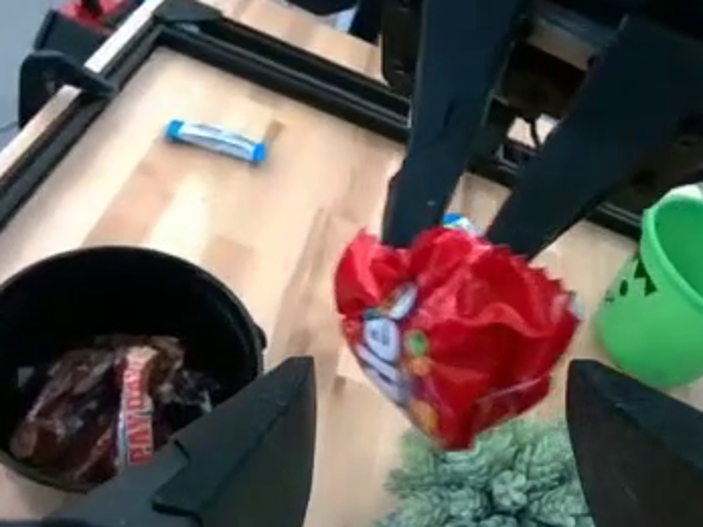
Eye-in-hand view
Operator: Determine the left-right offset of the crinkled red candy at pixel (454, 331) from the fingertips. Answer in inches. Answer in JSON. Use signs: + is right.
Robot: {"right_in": 0.1}
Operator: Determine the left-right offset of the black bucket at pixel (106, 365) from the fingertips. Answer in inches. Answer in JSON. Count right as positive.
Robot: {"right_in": -6.8}
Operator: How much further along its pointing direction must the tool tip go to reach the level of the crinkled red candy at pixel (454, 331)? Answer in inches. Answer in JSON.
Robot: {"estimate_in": 0.4}
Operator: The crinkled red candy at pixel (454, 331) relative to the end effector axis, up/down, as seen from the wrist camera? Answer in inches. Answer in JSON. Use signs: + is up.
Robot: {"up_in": 0.2}
